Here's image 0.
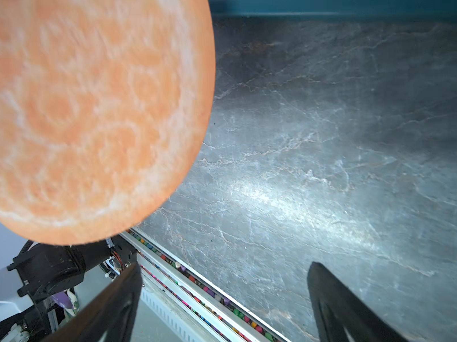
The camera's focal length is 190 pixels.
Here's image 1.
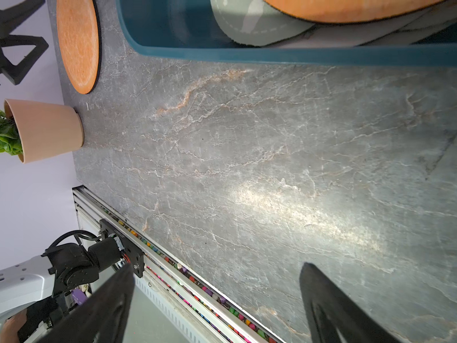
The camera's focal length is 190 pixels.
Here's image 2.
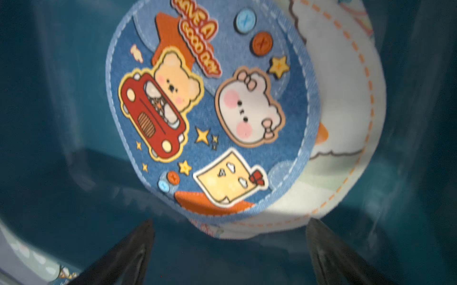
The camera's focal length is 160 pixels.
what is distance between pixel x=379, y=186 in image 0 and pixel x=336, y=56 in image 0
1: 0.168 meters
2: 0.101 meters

2

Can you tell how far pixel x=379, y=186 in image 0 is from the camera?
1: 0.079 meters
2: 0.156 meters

2

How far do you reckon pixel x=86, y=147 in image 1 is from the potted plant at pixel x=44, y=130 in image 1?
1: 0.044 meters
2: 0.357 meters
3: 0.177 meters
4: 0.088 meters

4

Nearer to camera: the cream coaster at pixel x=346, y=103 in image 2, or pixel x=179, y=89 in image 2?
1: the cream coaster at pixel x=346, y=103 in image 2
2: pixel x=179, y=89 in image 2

1

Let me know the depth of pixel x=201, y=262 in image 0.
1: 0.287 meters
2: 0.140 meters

1

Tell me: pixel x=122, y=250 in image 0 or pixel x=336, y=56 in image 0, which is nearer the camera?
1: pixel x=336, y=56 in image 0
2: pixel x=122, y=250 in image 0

1

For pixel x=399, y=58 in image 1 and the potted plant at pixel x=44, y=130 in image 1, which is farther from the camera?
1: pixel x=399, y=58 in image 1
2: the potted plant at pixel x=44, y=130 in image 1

2

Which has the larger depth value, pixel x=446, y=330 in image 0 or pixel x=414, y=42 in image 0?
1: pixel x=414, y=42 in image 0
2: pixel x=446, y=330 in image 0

2

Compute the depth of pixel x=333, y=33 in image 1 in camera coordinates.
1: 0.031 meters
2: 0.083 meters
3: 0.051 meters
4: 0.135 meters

4

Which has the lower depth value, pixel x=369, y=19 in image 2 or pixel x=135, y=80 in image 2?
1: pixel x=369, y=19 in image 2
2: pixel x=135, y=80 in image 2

1

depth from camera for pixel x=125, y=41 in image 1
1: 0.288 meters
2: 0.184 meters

1

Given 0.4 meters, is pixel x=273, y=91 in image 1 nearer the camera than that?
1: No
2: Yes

2

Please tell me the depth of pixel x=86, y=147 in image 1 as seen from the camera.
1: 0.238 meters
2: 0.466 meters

2

